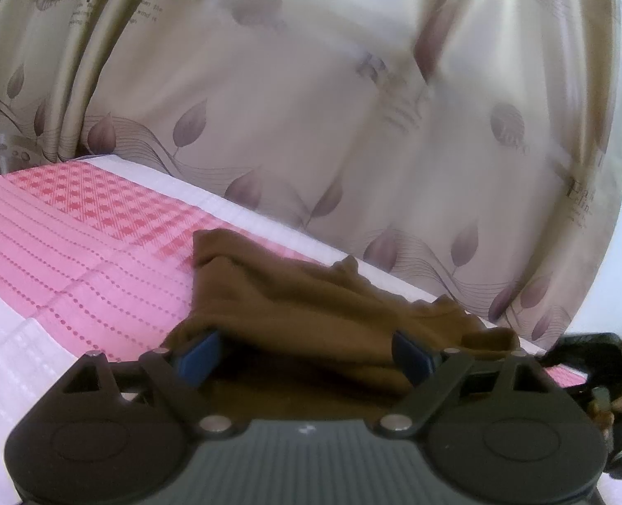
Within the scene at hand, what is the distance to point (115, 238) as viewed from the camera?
0.815 feet

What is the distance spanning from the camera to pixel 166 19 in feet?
1.121

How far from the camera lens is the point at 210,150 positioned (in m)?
0.470

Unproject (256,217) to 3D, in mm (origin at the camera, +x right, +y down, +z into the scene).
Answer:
(-84, -54, 478)

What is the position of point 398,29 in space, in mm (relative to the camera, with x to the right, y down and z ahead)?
(137, -350, 382)

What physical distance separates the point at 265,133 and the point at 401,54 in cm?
25.0

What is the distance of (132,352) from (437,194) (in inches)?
18.66

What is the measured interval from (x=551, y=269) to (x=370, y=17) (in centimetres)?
55.3

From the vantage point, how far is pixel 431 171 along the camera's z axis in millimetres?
463

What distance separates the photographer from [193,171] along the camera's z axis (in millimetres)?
482

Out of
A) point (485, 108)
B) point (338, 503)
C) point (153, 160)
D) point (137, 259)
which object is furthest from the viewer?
point (153, 160)

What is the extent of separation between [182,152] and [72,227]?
0.933 ft

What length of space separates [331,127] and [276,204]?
0.150 metres

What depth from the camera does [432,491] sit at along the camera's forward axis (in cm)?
3.8

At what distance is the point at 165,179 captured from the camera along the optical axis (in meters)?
0.459

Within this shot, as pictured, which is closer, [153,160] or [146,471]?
[146,471]

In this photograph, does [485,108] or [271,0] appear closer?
[271,0]

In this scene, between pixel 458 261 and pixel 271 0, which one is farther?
pixel 458 261

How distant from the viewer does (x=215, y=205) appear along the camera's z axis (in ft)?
1.453

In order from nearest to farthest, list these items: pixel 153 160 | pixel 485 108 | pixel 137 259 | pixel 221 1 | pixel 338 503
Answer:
pixel 338 503 → pixel 137 259 → pixel 221 1 → pixel 485 108 → pixel 153 160

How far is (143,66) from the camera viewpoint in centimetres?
38.0

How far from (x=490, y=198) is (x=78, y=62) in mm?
750

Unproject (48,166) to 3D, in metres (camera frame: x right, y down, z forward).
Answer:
(-0.364, -0.123, 0.306)
